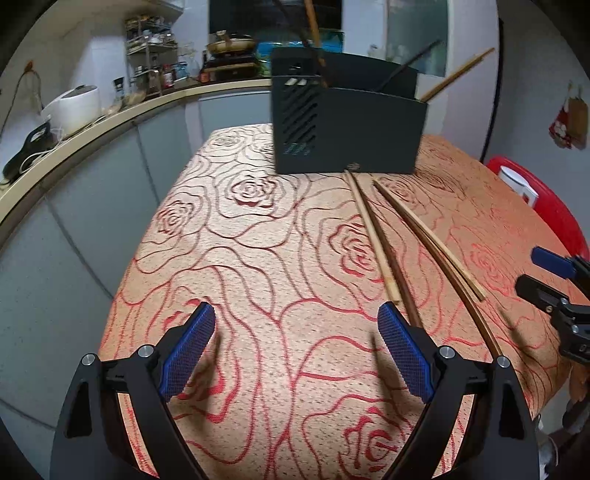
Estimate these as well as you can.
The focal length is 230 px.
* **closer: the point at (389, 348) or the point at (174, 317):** point at (389, 348)
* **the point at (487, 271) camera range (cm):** 15.8
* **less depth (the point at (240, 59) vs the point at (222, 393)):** point at (222, 393)
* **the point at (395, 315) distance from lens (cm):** 9.5
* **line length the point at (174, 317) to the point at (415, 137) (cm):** 33.9
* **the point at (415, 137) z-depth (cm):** 25.6
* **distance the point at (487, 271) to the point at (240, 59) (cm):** 129.2
